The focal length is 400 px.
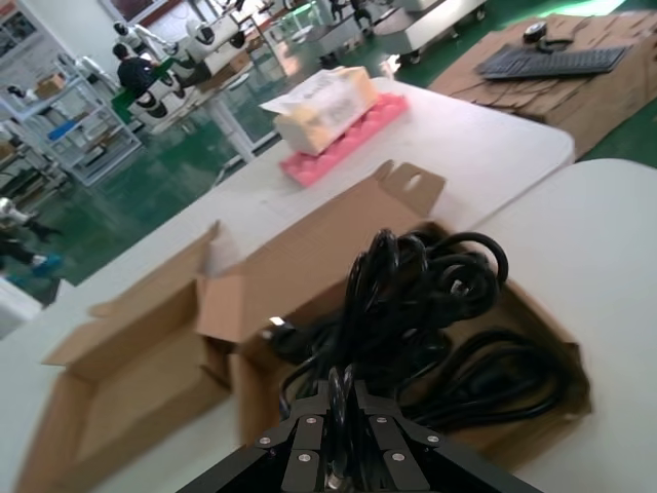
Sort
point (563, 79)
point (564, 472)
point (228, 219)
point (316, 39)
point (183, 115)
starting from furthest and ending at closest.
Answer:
point (316, 39)
point (183, 115)
point (563, 79)
point (228, 219)
point (564, 472)

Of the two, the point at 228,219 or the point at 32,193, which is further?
the point at 32,193

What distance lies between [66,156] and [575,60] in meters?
6.349

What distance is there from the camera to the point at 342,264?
423mm

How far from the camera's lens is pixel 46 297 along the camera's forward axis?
7.766ft

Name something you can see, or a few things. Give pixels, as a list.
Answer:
- power cord (411,299)

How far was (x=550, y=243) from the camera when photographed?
0.357 m

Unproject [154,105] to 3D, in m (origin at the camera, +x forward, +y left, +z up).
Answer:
(1.897, 0.836, 0.681)

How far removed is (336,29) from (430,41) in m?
1.111

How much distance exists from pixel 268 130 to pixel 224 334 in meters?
2.984

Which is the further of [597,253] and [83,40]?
[83,40]

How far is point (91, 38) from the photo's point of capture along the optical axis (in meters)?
5.852

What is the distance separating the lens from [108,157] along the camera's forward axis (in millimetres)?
5716

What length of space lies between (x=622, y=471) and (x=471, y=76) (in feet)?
4.791

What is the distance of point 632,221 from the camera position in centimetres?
33.2

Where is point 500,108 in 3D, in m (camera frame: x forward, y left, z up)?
(1.233, -0.524, 0.433)

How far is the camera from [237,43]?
1837 mm

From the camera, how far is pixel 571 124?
3.722 feet
